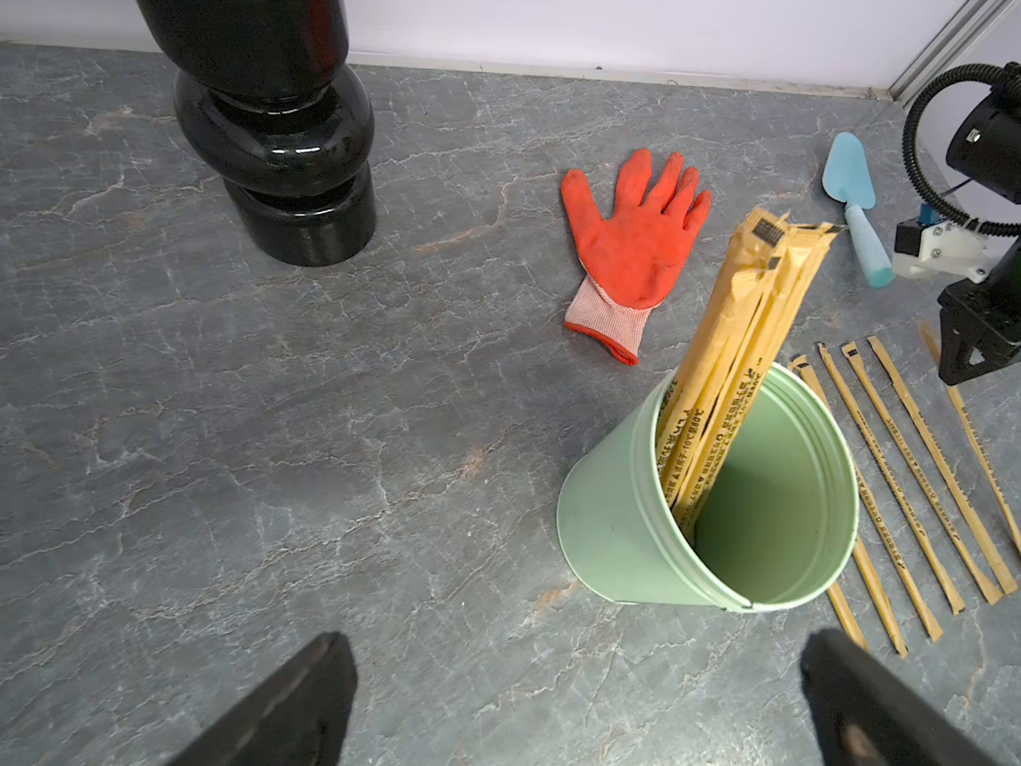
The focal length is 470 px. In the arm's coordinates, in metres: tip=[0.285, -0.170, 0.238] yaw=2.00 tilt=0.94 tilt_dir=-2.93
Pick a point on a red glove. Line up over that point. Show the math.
Red glove: at (635, 247)
Where the gripper would land: (468, 637)
Error right in the picture ≈ 0.120 m
Error up in the picture ≈ 0.295 m
Picture right, in the arm's axes = (cos(yaw), sin(yaw)) = (cos(2.00), sin(2.00)) = (-0.416, 0.909)
Picture up, in the arm's axes = (-sin(yaw), cos(yaw)) = (-0.909, -0.416)
Move = error right × picture right + error up × picture up = 0.120 × (-0.416, 0.909) + 0.295 × (-0.909, -0.416) = (-0.318, -0.014) m
New position = tip + move = (0.285, -0.170) + (-0.318, -0.014) = (-0.033, -0.184) m
Length of the move = √((-0.318)² + (-0.014)²) = 0.318 m
Lined up already (within 0.02 m)? 0.318 ≥ 0.02, so no
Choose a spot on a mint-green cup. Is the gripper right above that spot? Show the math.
Mint-green cup: at (783, 504)
Where the gripper would land: (468, 637)
Error right in the picture ≈ 0.150 m
Error up in the picture ≈ 0.061 m
Picture right, in the arm's axes = (cos(yaw), sin(yaw)) = (cos(2.00), sin(2.00)) = (-0.416, 0.909)
Picture up, in the arm's axes = (-sin(yaw), cos(yaw)) = (-0.909, -0.416)
Move = error right × picture right + error up × picture up = 0.150 × (-0.416, 0.909) + 0.061 × (-0.909, -0.416) = (-0.118, 0.111) m
New position = tip + move = (0.285, -0.170) + (-0.118, 0.111) = (0.167, -0.059) m
Length of the move = √((-0.118)² + 0.111²) = 0.162 m
Lined up (within 0.02 m)? 0.162 ≥ 0.02, so no
